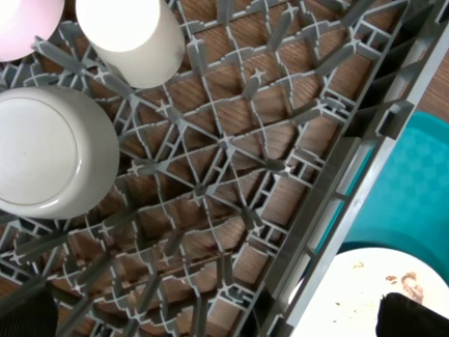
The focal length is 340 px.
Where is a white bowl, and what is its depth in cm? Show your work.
Location: (41, 141)
Edge pixels: (41, 87), (41, 217)
Apparent span = 217 - 87 = 130 px
True span ~ 9.9 cm
Distance from the camera = focal length * true span / apparent span = 340 * 9.9 / 130 = 25.9 cm
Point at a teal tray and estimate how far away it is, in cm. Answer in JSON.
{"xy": [442, 208], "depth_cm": 35.1}
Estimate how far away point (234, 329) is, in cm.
35.6
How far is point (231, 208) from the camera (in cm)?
34.6
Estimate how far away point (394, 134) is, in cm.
24.8
